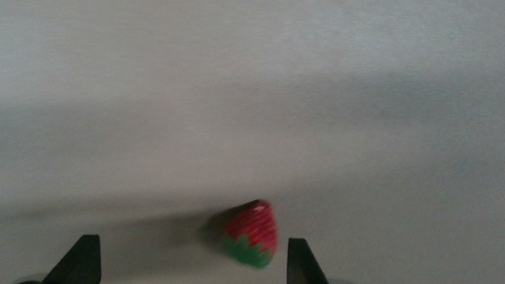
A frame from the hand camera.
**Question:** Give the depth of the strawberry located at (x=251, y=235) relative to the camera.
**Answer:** about 185 mm

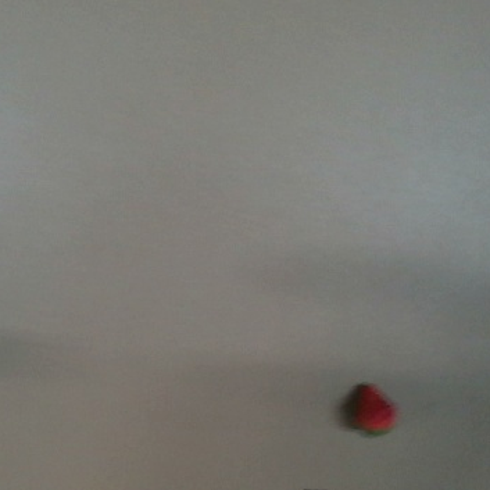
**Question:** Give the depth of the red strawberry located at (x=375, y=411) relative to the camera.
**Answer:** about 408 mm

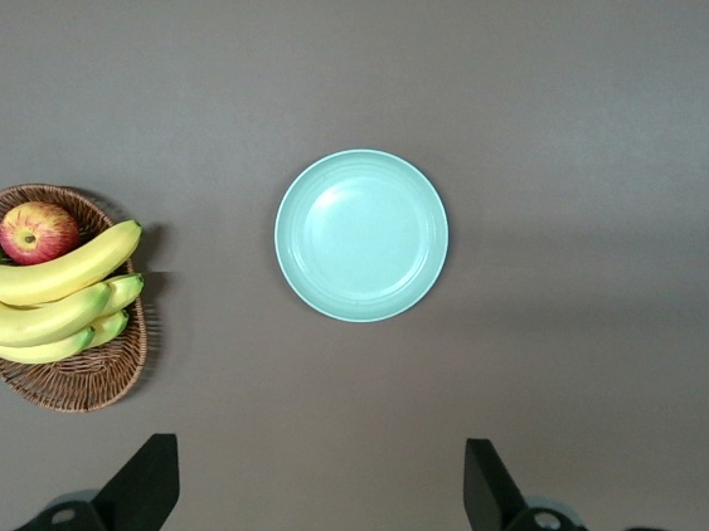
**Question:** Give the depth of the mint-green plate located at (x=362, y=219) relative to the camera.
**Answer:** about 575 mm

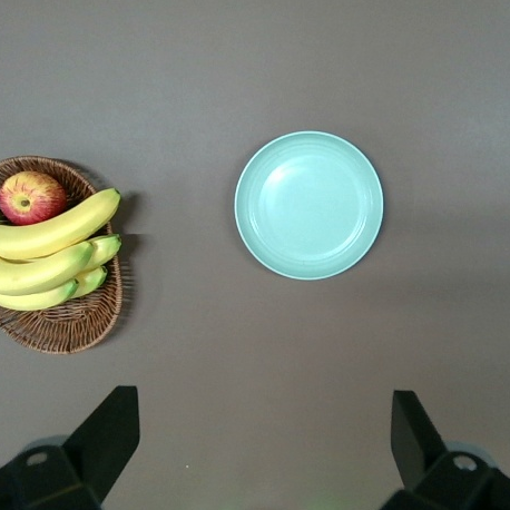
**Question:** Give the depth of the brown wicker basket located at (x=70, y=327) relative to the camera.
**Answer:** about 626 mm

